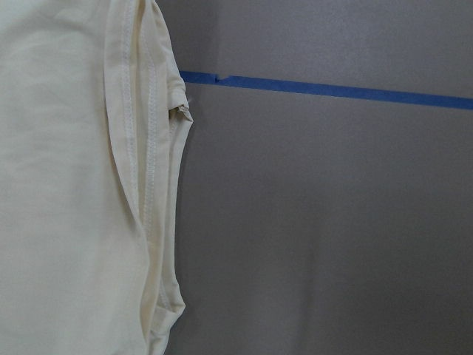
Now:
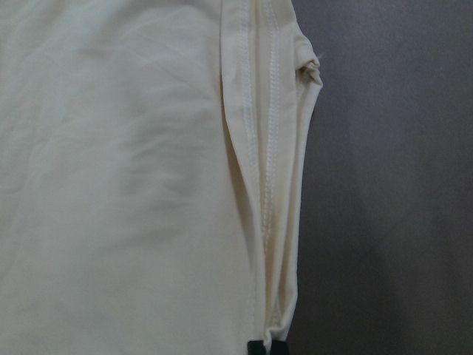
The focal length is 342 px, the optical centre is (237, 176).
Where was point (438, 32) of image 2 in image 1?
[309, 178]
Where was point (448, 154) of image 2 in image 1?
[297, 290]
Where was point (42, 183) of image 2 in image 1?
out of view
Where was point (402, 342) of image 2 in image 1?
out of view
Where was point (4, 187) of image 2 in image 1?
out of view
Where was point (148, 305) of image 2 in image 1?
out of view
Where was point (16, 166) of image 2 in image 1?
out of view
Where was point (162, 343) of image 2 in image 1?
out of view
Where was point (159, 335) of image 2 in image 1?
out of view
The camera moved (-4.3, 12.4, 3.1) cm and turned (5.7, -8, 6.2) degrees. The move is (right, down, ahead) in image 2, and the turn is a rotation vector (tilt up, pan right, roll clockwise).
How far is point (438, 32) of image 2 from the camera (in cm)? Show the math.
Match in image 1: (309, 178)
Lens distortion: small
Without the rotation = (309, 178) rotated by (-5.7, 8, -6.2) degrees = (363, 202)
Shift in y = 202 - 32 = 170 px
Pixels from centre = 202 - 176 = 26 px
Depth = (focal length * move down - pixels from centre * move ahead) / shift = (342 * 12.4 - 26 * 3.1) / 170 = (4240.8 - 80.6) / 170 = 4160.2 / 170 = 24.5 cm
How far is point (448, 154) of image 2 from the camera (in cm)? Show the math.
Match in image 1: (297, 290)
Lens distortion: small
Without the rotation = (297, 290) rotated by (-5.7, 8, -6.2) degrees = (366, 324)
Shift in y = 324 - 154 = 170 px
Pixels from centre = 324 - 176 = 148 px
Depth = (focal length * move down - pixels from centre * move ahead) / shift = (342 * 12.4 - 148 * 3.1) / 170 = (4240.8 - 458.8) / 170 = 3782 / 170 = 22.2 cm
